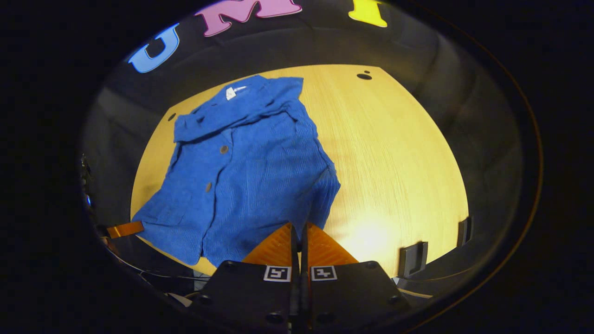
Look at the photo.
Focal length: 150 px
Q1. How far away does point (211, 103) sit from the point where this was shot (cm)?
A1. 45.6 cm

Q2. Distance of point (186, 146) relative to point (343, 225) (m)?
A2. 0.451 m

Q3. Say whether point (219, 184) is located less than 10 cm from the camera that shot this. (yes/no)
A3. no

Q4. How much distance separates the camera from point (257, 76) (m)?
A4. 0.459 m

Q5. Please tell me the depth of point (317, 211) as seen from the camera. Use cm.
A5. 22.0 cm

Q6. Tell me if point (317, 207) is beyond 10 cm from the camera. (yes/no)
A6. yes

